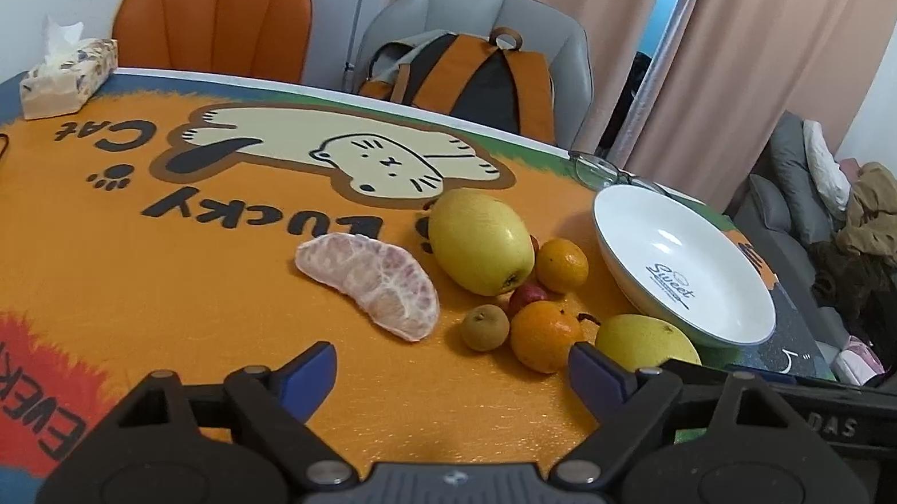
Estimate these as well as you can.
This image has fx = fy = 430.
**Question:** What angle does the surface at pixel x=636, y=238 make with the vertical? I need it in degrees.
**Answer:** 66

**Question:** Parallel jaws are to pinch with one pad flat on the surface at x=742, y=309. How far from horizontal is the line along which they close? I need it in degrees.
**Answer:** 45

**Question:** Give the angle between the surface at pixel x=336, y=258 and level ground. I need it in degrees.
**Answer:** 26

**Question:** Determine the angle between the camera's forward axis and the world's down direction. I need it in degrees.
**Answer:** 52

